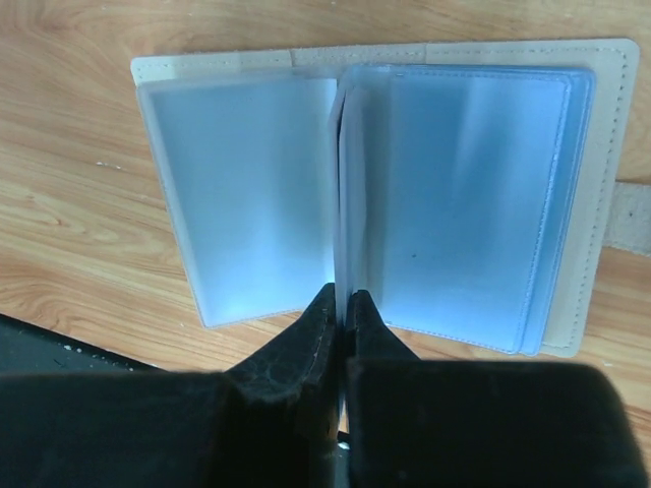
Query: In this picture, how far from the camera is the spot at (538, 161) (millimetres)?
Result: 129 mm.
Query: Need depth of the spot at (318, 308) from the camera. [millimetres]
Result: 123 mm.
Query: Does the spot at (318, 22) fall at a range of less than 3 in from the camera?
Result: No.
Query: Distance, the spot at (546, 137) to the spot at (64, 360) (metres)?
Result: 0.295 m.
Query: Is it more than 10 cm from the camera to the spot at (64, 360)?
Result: Yes.
